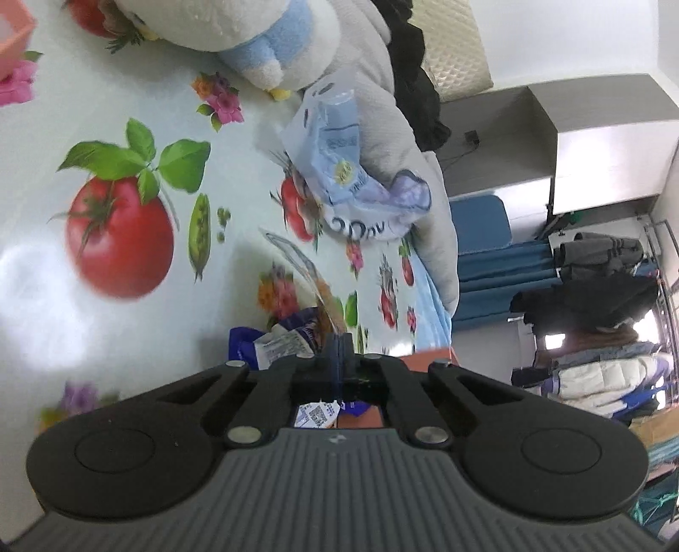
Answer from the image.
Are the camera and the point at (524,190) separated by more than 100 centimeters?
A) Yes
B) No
A)

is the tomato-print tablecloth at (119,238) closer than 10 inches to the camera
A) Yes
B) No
A)

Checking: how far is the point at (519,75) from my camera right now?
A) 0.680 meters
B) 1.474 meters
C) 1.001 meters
B)

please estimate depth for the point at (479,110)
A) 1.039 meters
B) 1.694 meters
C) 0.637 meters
B)

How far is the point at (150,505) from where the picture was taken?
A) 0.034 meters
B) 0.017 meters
A)

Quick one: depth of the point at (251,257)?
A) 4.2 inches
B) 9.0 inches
B)

